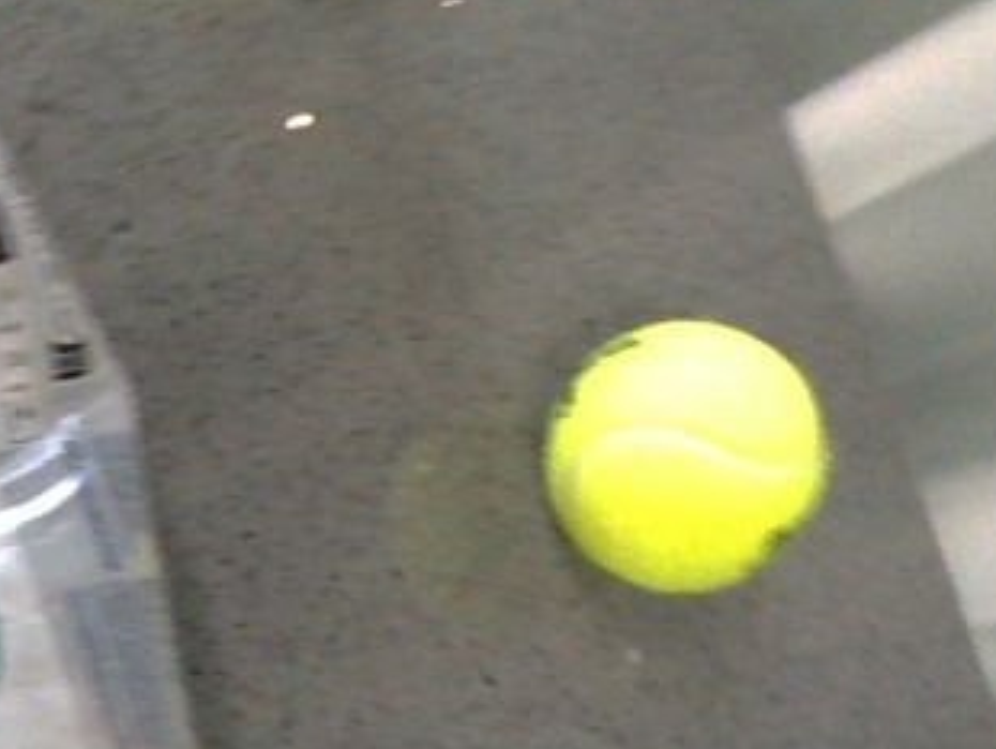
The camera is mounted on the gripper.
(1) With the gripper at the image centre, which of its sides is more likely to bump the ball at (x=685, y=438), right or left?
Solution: right
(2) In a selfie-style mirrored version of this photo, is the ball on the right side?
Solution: no
